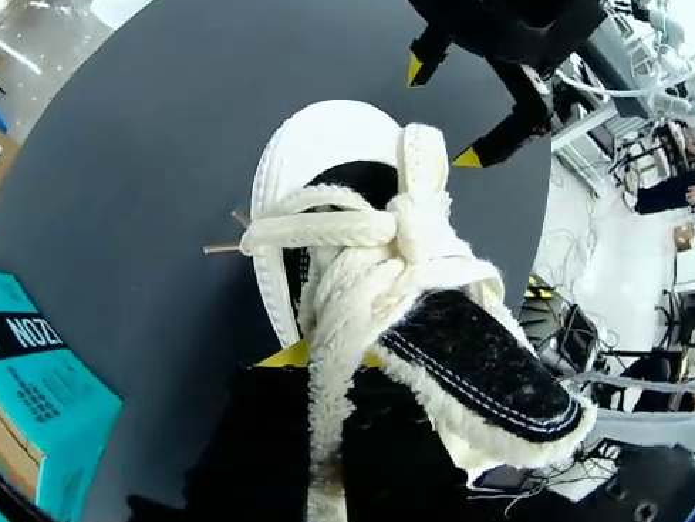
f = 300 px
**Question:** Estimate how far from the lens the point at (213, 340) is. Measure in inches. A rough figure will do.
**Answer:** Around 10 in.

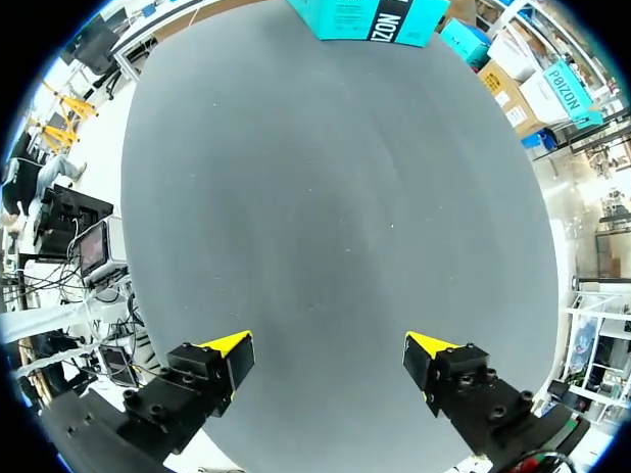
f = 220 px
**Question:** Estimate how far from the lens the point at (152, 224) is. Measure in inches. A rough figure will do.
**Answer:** Around 8 in.

